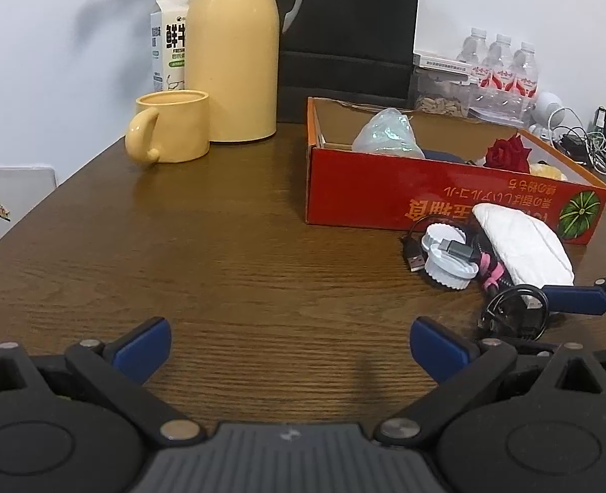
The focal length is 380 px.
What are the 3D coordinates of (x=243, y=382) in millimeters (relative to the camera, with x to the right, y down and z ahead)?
(-31, 72, 188)

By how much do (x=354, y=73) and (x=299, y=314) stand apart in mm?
503

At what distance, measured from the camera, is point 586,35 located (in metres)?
0.600

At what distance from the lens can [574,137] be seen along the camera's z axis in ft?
2.254

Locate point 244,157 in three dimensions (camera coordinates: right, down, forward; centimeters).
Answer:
(-7.5, -11.4, 46.8)

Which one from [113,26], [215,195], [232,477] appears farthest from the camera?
[113,26]

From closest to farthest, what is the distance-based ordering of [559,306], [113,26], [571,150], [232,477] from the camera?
[232,477], [559,306], [113,26], [571,150]

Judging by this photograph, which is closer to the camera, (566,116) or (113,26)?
(113,26)

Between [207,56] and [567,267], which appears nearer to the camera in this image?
[567,267]

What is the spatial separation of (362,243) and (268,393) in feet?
0.538

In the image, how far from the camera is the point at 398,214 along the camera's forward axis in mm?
322

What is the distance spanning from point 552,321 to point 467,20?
669mm

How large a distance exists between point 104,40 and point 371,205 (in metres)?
0.718

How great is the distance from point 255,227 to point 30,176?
85.5 centimetres

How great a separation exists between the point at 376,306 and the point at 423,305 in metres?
0.034

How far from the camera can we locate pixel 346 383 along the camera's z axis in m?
0.193

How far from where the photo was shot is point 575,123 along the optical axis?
2.366 feet

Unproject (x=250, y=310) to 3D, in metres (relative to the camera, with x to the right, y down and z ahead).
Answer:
(-0.034, 0.041, 0.237)

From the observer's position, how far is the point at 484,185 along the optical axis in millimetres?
301

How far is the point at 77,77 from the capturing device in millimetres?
683

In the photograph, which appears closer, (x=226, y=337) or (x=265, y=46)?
(x=226, y=337)

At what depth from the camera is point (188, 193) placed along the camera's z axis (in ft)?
1.216

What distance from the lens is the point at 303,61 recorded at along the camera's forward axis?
23.20 inches
